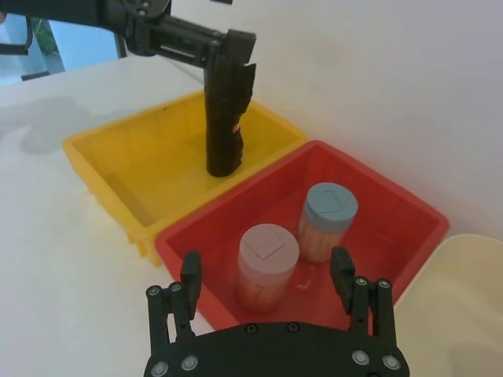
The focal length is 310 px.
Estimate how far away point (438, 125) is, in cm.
33.1
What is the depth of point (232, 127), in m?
0.370
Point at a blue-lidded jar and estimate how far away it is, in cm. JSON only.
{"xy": [328, 208], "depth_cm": 29.2}
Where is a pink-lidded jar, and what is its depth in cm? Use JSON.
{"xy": [264, 289], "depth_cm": 25.8}
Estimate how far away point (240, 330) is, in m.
0.112
